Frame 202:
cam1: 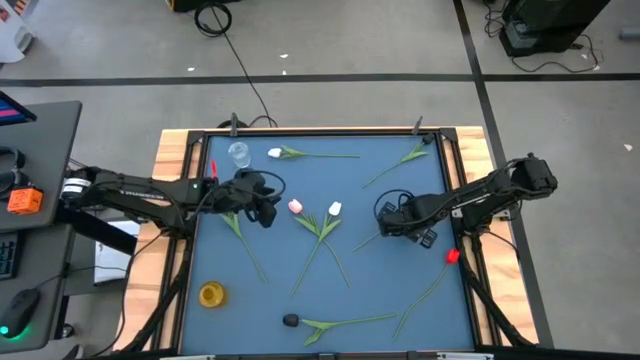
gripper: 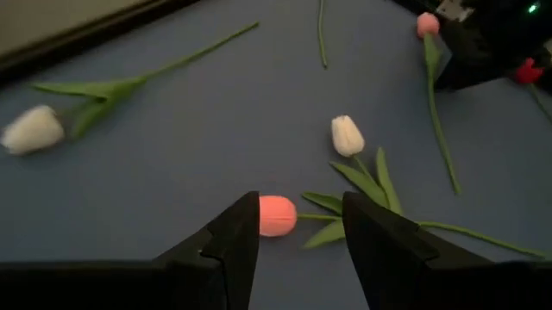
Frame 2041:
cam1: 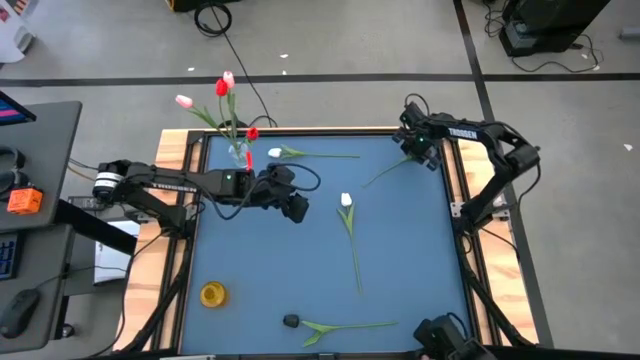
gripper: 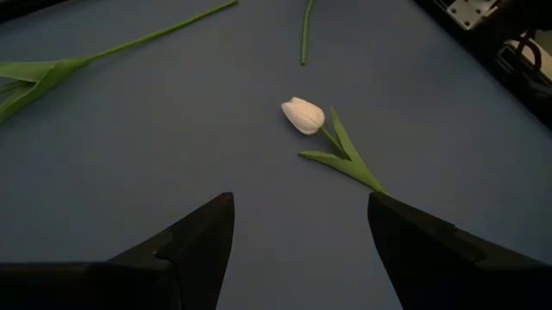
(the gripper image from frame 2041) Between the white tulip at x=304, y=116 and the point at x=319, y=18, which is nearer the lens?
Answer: Closer: the white tulip at x=304, y=116
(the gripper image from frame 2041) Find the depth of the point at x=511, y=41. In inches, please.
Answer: Close to 17.6 inches.
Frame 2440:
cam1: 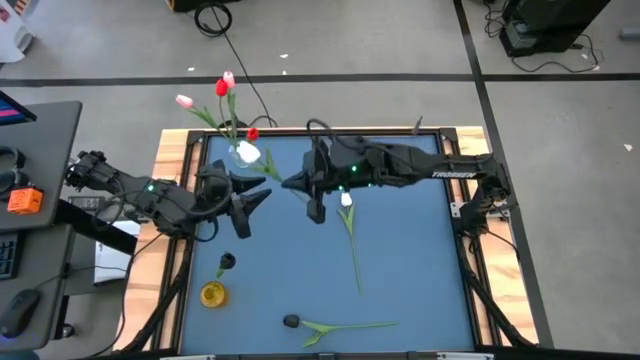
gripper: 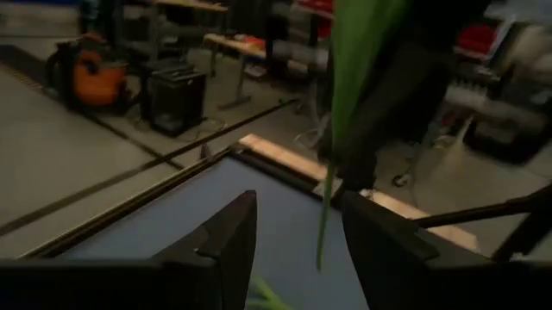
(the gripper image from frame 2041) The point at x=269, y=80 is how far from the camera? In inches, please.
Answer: The point at x=269, y=80 sits about 13.0 inches away.
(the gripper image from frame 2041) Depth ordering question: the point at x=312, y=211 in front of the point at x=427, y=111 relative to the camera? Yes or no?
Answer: Yes
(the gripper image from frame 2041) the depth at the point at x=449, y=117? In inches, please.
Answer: It's about 15.7 inches away.
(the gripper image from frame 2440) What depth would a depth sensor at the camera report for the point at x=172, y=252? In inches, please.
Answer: Looks like 2.4 inches.
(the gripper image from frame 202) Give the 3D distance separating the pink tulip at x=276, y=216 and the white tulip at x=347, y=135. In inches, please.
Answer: Just about 4.8 inches.
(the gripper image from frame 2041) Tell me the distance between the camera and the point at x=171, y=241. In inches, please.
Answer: Its depth is about 2.6 inches.
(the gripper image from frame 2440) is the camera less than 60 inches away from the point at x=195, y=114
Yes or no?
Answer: No
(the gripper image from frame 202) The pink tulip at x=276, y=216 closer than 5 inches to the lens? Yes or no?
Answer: No
